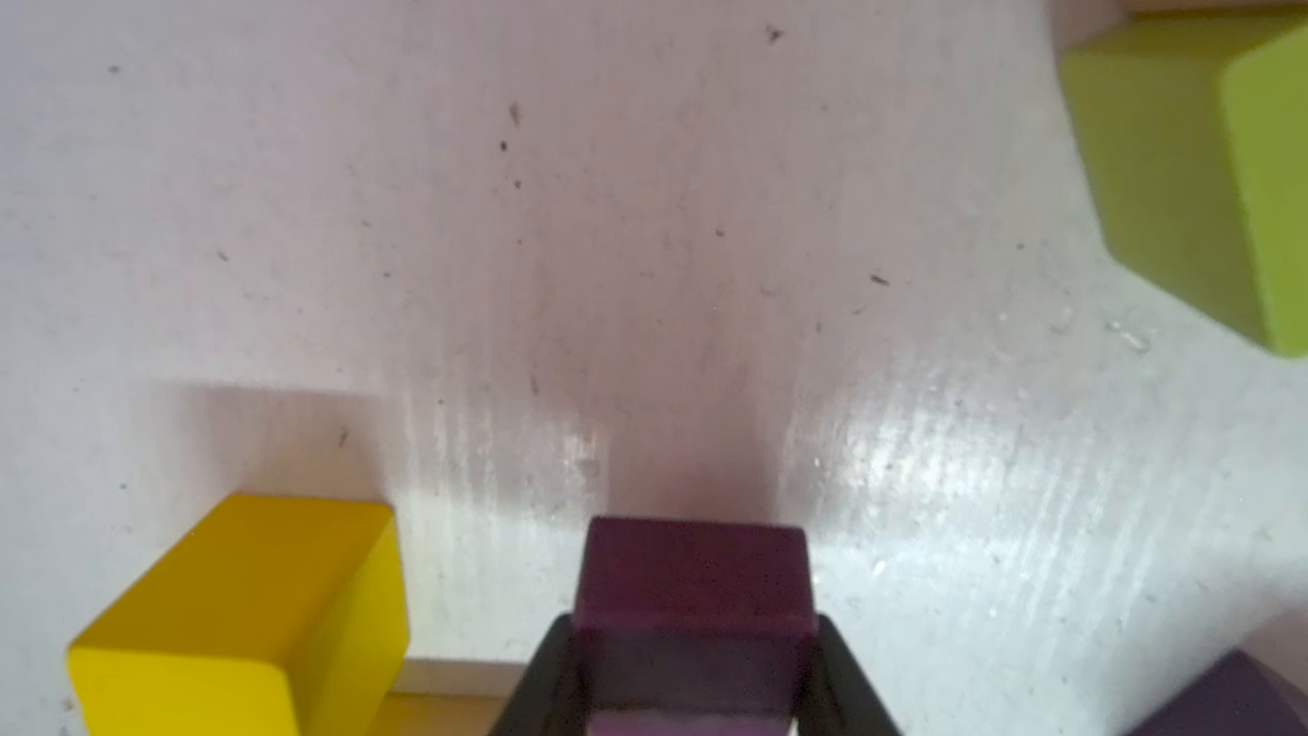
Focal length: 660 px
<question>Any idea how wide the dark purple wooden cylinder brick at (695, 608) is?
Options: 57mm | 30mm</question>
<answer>30mm</answer>
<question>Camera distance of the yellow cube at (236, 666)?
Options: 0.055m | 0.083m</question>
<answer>0.083m</answer>
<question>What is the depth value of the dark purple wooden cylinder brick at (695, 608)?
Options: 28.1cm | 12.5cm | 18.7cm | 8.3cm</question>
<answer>8.3cm</answer>
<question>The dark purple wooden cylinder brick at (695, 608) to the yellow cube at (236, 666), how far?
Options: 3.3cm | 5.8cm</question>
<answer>5.8cm</answer>
